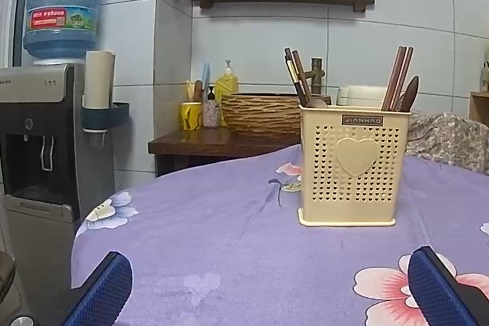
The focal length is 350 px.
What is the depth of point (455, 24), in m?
1.33
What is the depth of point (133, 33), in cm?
104.6
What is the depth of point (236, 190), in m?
0.57
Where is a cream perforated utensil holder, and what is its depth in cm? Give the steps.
Pixel: (354, 148)
Opposite edges: (301, 165), (402, 167)
Apparent size = √((402 - 301)² + (167 - 165)²) = 101 px
True size ≈ 13.3 cm
Depth = focal length · true size / apparent size = 350 · 13.3 / 101 = 46.1 cm
